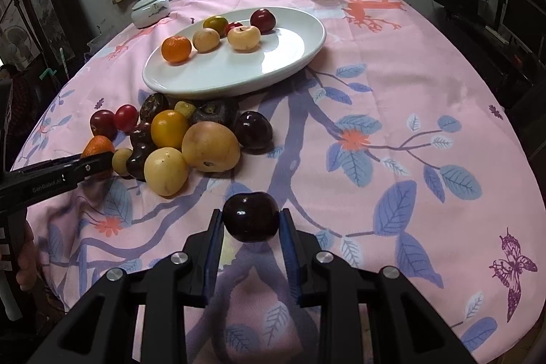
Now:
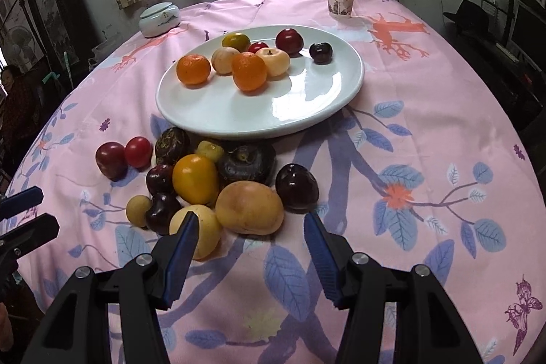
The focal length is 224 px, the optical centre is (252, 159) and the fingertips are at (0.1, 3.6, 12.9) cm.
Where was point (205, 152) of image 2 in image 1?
[180, 110]
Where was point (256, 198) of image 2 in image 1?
[211, 131]
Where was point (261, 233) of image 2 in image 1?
[221, 168]
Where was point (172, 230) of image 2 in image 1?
[145, 170]
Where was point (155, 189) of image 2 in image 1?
[136, 142]
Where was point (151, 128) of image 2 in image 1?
[138, 100]
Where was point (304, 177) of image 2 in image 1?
[260, 121]
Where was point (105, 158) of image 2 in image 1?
[98, 122]
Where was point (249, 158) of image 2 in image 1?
[215, 111]
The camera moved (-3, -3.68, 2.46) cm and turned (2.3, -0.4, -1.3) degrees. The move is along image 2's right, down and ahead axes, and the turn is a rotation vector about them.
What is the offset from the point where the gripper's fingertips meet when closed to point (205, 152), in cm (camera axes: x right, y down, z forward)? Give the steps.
Match in image 1: (180, 110)
Lens distortion: too large to triangulate
Depth by eye: about 19.1 cm
Right of the camera = (x - centre x) * depth / focal length = (205 - 252) * 19.1 / 224 = -4.0 cm
Down from the camera = (y - centre y) * depth / focal length = (152 - 159) * 19.1 / 224 = -0.6 cm
Offset = (right, down, depth) - fingertips = (-4.0, -0.6, 19.1) - (0.1, 3.6, 12.9) = (-4.1, -4.2, 6.2) cm
Would the fingertips close on that exact spot? no
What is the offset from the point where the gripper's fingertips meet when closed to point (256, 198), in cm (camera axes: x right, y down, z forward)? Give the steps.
Match in image 1: (211, 131)
Lens distortion: small
With the camera's turn undone = (211, 131) rotated by (-2.3, 0.4, 1.3) degrees = (213, 139)
Shift in y = 139 - 198 = -59 px
Pixels from centre = 139 - 159 = -20 px
Depth = (focal length * move down - pixels from centre * move ahead) / shift = (224 * (-3.68) - (-20) * 2.46) / (-59) = (-824.32 - (-49.2)) / (-59) = -775.12 / (-59) = 13.1 cm
Right of the camera = (x - centre x) * depth / focal length = (256 - 252) * 13.1 / 224 = 0.2 cm
Down from the camera = (y - centre y) * depth / focal length = (198 - 159) * 13.1 / 224 = 2.3 cm
Offset = (right, down, depth) - fingertips = (0.2, 2.3, 13.1) - (0.1, 3.6, 12.9) = (0.1, -1.3, 0.2) cm
Would the fingertips close on that exact spot? maybe
